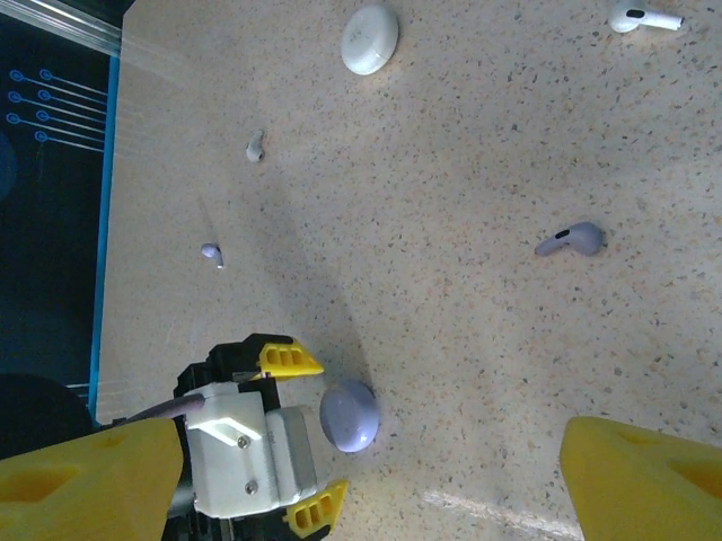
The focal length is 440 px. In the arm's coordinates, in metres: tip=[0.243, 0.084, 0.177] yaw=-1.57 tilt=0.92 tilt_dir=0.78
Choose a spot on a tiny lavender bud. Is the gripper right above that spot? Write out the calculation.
Tiny lavender bud: pixel (211, 253)
Going straight down, the gripper lands at: (599, 379)
Offset right in the picture ≈ -0.368 m
Offset up in the picture ≈ 0.112 m
Picture right, in the arm's axes = (cos(yaw), sin(yaw)) = (cos(-1.57), sin(-1.57)) = (0.001, -1.000)
Picture up, in the arm's axes = (-sin(yaw), cos(yaw)) = (1.000, 0.001)
Move = offset right × picture right + offset up × picture up = -0.368 × (0.001, -1.000) + 0.112 × (1.000, 0.001) = (0.112, 0.368) m
Target = tip + move = (0.243, 0.084) + (0.112, 0.368) = (0.355, 0.452) m
Length of the move = √(0.112² + 0.368²) = 0.385 m
Lined up (within 0.02 m)? 0.385 ≥ 0.02, so no
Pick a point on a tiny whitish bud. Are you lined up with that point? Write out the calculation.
Tiny whitish bud: pixel (254, 144)
Going straight down, the gripper lands at: (599, 379)
Offset right in the picture ≈ -0.288 m
Offset up in the picture ≈ 0.208 m
Picture right, in the arm's axes = (cos(yaw), sin(yaw)) = (cos(-1.57), sin(-1.57)) = (0.001, -1.000)
Picture up, in the arm's axes = (-sin(yaw), cos(yaw)) = (1.000, 0.001)
Move = offset right × picture right + offset up × picture up = -0.288 × (0.001, -1.000) + 0.208 × (1.000, 0.001) = (0.208, 0.288) m
Target = tip + move = (0.243, 0.084) + (0.208, 0.288) = (0.451, 0.372) m
Length of the move = √(0.208² + 0.288²) = 0.355 m
Lined up (within 0.02 m)? 0.355 ≥ 0.02, so no
